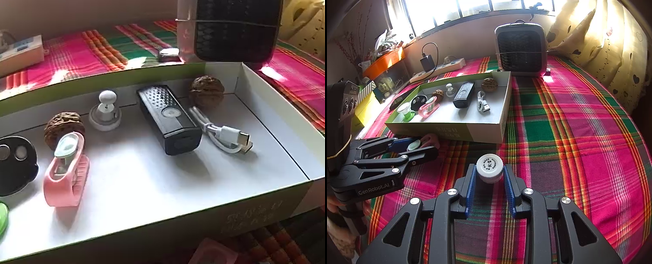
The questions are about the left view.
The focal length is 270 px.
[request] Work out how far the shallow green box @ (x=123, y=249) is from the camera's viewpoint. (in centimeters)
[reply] 10.5 cm
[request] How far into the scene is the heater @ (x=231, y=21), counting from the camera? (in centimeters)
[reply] 26.1 cm
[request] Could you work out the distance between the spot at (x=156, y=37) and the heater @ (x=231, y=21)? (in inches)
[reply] 7.1 in
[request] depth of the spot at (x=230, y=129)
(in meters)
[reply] 0.183 m
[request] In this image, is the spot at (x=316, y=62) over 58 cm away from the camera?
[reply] No
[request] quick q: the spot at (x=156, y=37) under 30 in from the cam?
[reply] Yes
